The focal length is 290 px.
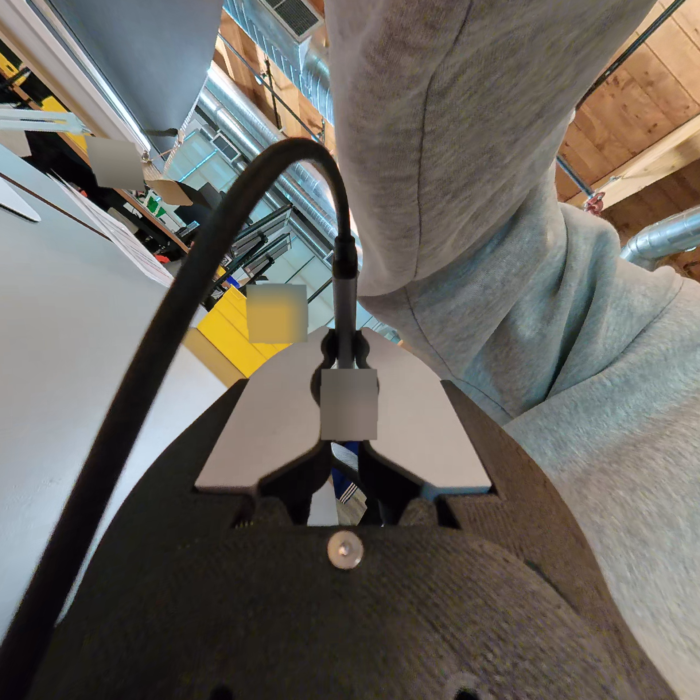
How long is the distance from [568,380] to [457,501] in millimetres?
275

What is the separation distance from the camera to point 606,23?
0.067 metres

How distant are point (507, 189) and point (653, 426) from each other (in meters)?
0.213

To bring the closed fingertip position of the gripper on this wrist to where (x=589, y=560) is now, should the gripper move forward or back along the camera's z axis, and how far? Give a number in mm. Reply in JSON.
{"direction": "back", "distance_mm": 92}

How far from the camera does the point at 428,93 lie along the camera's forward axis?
0.079 meters

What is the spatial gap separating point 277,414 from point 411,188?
0.287ft

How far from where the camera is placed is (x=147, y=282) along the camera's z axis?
1.714 feet

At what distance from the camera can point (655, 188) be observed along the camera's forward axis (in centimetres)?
212.5

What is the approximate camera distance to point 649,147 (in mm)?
1980

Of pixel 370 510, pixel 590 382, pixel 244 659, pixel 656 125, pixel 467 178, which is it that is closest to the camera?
pixel 244 659

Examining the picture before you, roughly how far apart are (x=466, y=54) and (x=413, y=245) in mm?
64

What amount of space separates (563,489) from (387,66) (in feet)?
0.936

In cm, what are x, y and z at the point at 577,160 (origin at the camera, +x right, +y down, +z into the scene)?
(183.0, -152.5, 236.4)

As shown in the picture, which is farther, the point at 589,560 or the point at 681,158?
the point at 681,158

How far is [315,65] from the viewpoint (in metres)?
2.572

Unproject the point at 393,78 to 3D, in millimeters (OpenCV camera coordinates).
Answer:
(12, -72, 78)

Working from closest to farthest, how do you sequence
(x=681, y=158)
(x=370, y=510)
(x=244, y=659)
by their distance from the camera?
(x=244, y=659) → (x=370, y=510) → (x=681, y=158)

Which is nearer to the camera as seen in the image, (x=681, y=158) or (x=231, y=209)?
(x=231, y=209)

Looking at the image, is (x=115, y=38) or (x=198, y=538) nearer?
(x=198, y=538)

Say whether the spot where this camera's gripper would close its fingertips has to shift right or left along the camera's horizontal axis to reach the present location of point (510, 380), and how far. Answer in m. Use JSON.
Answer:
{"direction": "right", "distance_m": 0.155}

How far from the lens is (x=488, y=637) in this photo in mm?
41

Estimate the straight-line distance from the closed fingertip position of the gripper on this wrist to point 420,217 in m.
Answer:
0.059

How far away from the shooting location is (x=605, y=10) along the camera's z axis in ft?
0.214

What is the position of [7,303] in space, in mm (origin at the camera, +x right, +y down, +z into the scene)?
(-219, -29, 188)

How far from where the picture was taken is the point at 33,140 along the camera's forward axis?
1.780m

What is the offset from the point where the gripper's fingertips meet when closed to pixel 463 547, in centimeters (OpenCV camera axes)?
(2.1, 4.3, -9.4)

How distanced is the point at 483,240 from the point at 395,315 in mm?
71
